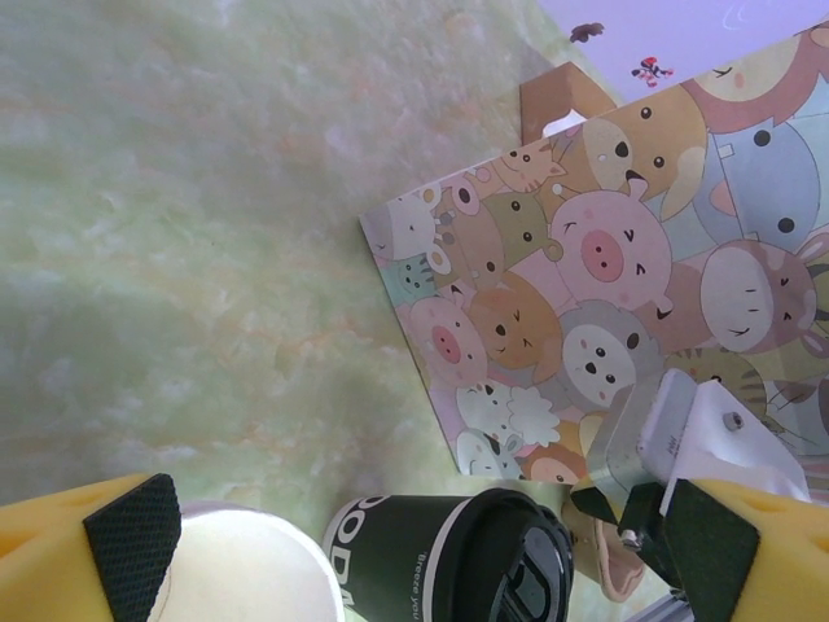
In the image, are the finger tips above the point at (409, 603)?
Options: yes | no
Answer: yes
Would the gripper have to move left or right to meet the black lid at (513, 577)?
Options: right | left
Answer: right
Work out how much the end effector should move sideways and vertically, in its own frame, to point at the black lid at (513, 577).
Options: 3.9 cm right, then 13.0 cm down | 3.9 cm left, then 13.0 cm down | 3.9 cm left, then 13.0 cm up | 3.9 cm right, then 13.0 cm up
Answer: 3.9 cm right, then 13.0 cm down
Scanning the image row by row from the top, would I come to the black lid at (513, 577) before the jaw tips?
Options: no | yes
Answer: no
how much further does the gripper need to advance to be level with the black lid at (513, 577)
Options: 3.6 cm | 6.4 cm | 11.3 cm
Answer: 6.4 cm
